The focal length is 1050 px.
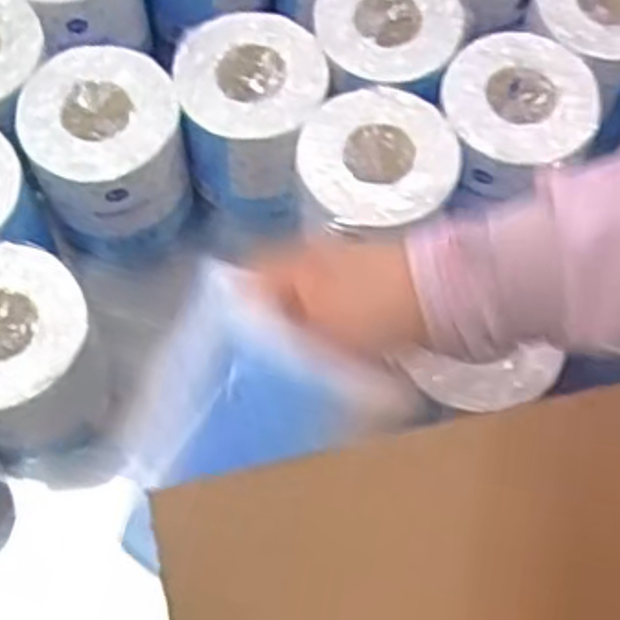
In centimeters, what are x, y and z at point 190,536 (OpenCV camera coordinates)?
(-3.4, 6.5, 30.5)

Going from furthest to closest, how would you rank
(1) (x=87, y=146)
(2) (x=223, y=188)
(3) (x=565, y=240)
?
(2) (x=223, y=188) > (1) (x=87, y=146) > (3) (x=565, y=240)

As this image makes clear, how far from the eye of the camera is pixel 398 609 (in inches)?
11.67

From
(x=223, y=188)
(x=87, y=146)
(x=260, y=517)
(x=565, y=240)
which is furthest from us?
(x=223, y=188)

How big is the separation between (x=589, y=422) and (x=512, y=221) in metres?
0.151

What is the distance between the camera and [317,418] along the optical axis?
404 mm

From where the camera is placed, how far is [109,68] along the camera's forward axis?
65.3 centimetres

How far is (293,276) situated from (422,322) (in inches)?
2.48

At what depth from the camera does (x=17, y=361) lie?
22.51 inches

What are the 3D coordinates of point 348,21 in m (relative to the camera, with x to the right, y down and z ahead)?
(0.025, -0.187, 0.667)

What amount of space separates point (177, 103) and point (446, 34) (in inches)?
7.04

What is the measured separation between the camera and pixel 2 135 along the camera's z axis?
63.4 cm

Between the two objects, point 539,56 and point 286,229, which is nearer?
point 539,56

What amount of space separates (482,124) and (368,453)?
38.7cm

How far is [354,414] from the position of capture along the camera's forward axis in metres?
0.404

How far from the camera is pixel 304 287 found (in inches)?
18.35

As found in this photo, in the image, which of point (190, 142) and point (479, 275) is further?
point (190, 142)

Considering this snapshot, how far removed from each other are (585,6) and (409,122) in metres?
0.150

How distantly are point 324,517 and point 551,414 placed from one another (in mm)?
70

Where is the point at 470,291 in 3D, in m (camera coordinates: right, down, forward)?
(0.066, -0.008, 0.428)

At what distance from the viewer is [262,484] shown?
11.88 inches

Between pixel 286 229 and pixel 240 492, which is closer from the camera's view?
pixel 240 492

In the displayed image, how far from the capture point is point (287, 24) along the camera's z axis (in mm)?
664
